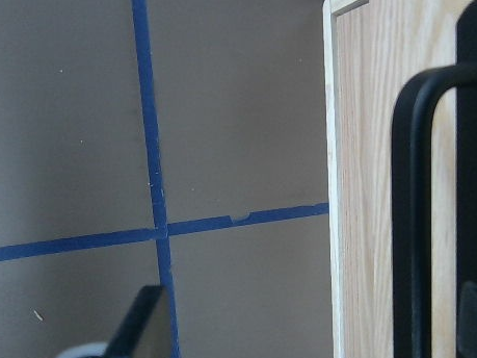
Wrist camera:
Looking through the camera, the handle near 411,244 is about 14.4 cm away.
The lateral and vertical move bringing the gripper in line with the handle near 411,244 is 2.8 cm right and 2.3 cm up.
